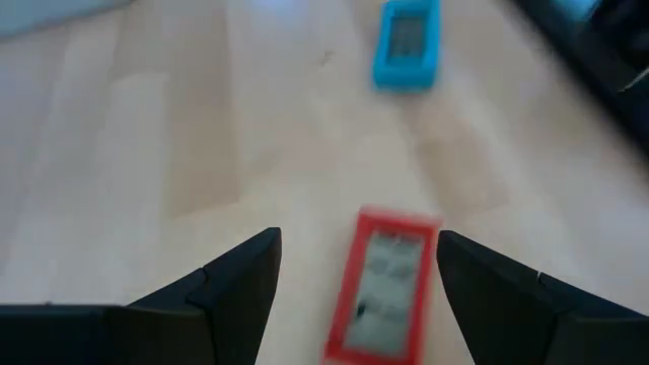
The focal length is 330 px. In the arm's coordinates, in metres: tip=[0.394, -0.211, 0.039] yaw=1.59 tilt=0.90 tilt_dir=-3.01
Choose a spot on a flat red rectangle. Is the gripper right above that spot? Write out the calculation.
Flat red rectangle: at (385, 289)
Going straight down, the gripper lands at: (364, 278)
Offset right in the image ≈ 0.008 m
Offset up in the image ≈ -0.005 m
Image right, in the arm's axes = (cos(yaw), sin(yaw)) = (cos(1.59), sin(1.59)) = (-0.019, 1.000)
Image up, in the arm's axes = (-sin(yaw), cos(yaw)) = (-1.000, -0.019)
Move = offset right * image right + offset up * image up = 0.008 * (-0.019, 1.000) + (-0.005) * (-1.000, -0.019) = (0.005, 0.008) m
Goal = tip + move = (0.394, -0.211) + (0.005, 0.008) = (0.399, -0.203) m
Distance to move = sqrt(0.005^2 + 0.008^2) = 0.009 m
Lined up (within 0.02 m)? 0.009 < 0.02, so yes
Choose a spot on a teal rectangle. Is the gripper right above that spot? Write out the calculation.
Teal rectangle: at (408, 44)
Going straight down, the gripper lands at: (364, 278)
Offset right in the image ≈ 0.036 m
Offset up in the image ≈ 0.140 m
Image right, in the arm's axes = (cos(yaw), sin(yaw)) = (cos(1.59), sin(1.59)) = (-0.019, 1.000)
Image up, in the arm's axes = (-sin(yaw), cos(yaw)) = (-1.000, -0.019)
Move = offset right * image right + offset up * image up = 0.036 * (-0.019, 1.000) + 0.140 * (-1.000, -0.019) = (-0.141, 0.033) m
Goal = tip + move = (0.394, -0.211) + (-0.141, 0.033) = (0.253, -0.178) m
Distance to move = sqrt((-0.141)^2 + 0.033^2) = 0.145 m
Lined up (within 0.02 m)? 0.145 >= 0.02, so no
